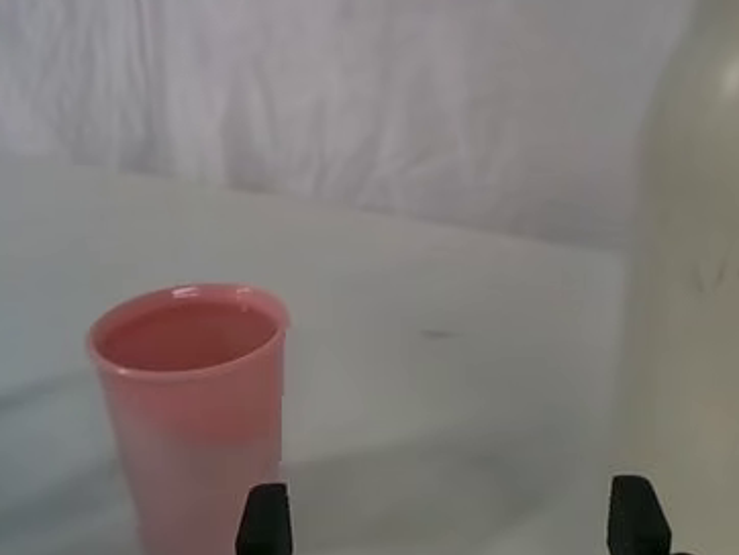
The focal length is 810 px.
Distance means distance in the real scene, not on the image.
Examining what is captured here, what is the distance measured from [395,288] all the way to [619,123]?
213 mm

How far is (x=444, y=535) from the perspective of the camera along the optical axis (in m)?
0.31

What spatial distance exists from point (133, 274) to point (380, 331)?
0.20m

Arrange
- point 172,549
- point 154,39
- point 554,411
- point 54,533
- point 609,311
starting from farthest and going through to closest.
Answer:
point 154,39 > point 609,311 > point 554,411 > point 54,533 > point 172,549

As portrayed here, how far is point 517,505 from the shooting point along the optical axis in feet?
1.06

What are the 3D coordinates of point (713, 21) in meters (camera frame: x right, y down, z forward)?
(0.081, -0.061, 0.183)

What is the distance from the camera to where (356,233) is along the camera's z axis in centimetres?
62.4

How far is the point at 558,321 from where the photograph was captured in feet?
1.54

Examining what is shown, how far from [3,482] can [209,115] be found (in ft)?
1.60

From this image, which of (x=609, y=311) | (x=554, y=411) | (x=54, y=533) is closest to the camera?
(x=54, y=533)

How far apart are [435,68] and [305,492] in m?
0.41

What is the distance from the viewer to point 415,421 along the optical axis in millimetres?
380

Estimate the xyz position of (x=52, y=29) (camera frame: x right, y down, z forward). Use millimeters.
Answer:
(-330, -259, 847)

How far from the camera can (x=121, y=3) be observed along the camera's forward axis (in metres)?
0.79

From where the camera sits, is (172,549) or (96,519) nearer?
(172,549)

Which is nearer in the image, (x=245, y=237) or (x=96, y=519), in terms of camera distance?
(x=96, y=519)

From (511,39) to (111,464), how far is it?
1.359 feet

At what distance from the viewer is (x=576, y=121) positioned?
23.37 inches

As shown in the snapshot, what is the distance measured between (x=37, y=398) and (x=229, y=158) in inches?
16.18

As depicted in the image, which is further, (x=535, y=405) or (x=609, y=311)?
(x=609, y=311)

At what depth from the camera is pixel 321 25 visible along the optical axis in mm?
680

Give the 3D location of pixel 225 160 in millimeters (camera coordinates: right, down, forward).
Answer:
(-139, -115, 792)

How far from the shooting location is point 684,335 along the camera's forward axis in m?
0.20
